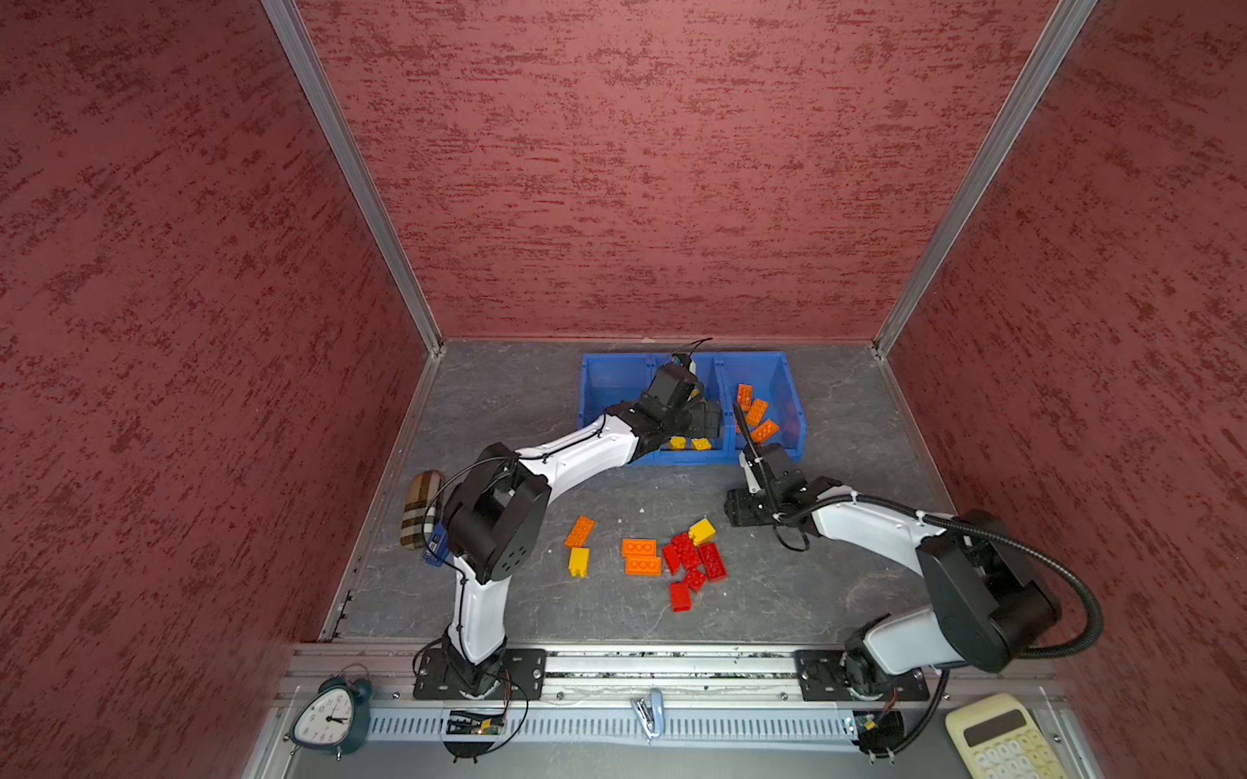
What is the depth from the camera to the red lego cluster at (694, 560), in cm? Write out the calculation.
Actual size: about 9.7 cm
Opposite edges: (671, 572), (717, 548)
Size in the image = sqrt((717 - 671)^2 + (572 - 548)^2) = 52 px
Focal length: about 470 px
Depth = focal length * actual size / size in the image = 470 * 9.7 / 52 = 87.7 cm
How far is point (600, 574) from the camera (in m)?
0.87
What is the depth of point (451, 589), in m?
0.85
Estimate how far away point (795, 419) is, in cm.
96.6
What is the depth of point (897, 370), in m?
1.24
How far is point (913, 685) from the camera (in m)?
0.75
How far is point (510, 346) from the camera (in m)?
1.24
